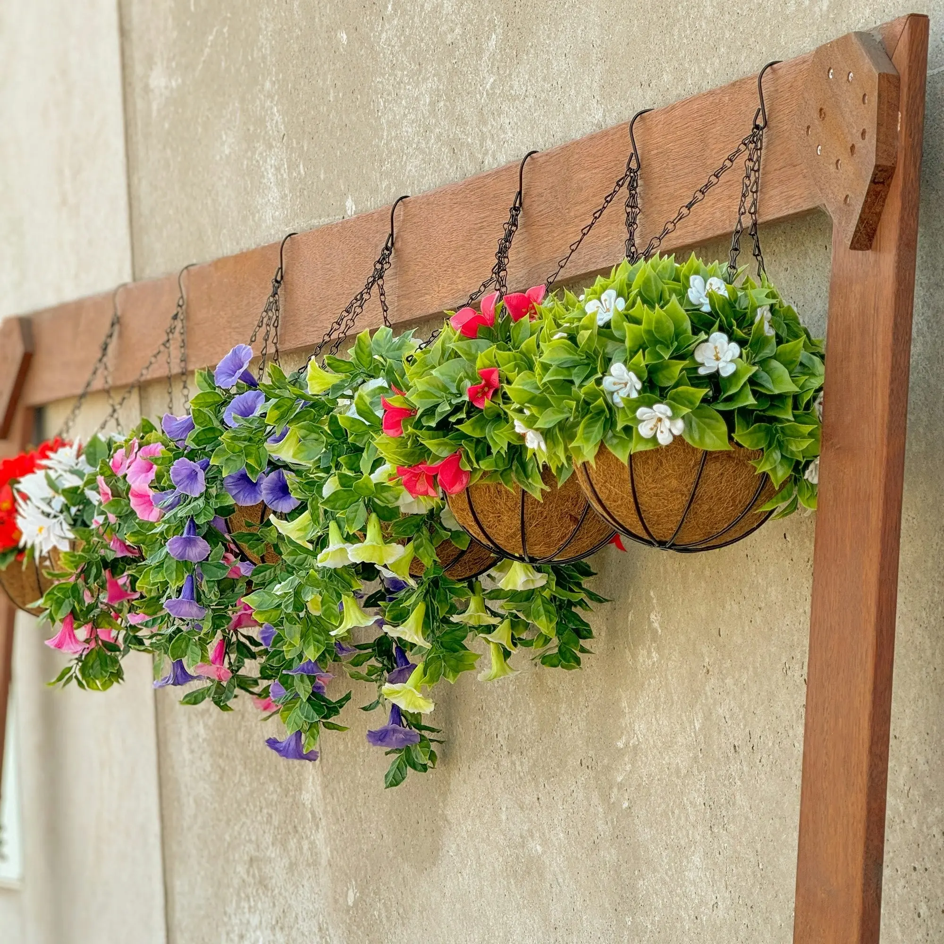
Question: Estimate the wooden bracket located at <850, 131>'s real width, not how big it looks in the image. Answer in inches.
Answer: Approximately 4.8in

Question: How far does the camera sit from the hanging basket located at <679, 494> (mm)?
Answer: Approximately 2263mm

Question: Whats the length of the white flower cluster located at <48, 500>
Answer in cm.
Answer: Approximately 20.6cm

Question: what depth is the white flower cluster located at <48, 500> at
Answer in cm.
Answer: Approximately 337.0cm

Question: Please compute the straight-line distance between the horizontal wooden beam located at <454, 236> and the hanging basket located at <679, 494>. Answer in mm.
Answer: Approximately 813mm

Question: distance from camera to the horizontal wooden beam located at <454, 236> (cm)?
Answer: Approximately 291.4cm

